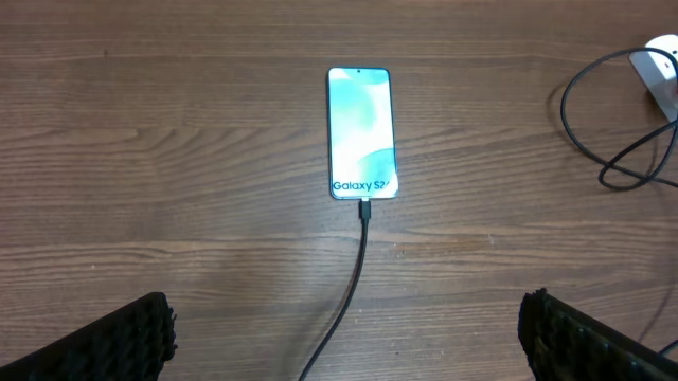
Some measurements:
Would the gripper still be short of the phone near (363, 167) after advancing 190 millimetres in the direction it points?
A: Yes
B: No
Answer:
A
To get my fingers lined up with the phone, which way and how far do I move sideways?
A: right: 27 millimetres
B: left: 27 millimetres
Answer:
A
